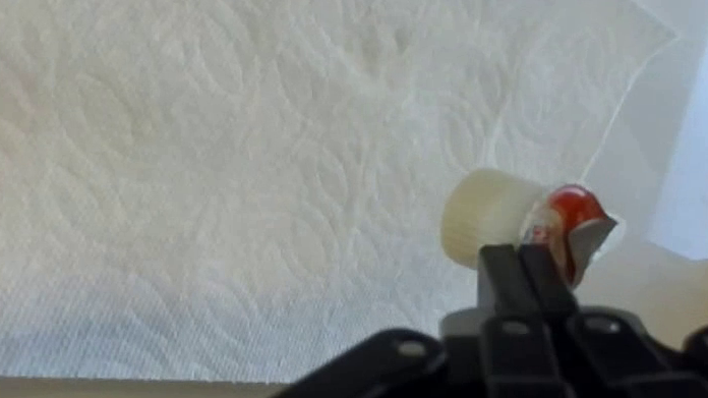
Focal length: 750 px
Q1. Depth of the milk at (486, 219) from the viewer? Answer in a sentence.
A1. It's roughly 17.8cm from the lens.

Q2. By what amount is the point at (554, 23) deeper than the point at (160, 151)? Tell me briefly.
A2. Around 7.0cm deeper.

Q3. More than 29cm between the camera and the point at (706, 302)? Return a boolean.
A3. True

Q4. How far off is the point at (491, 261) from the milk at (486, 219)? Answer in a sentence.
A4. It comes to 2.3cm.

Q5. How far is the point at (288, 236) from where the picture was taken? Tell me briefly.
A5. 24.8cm, roughly.

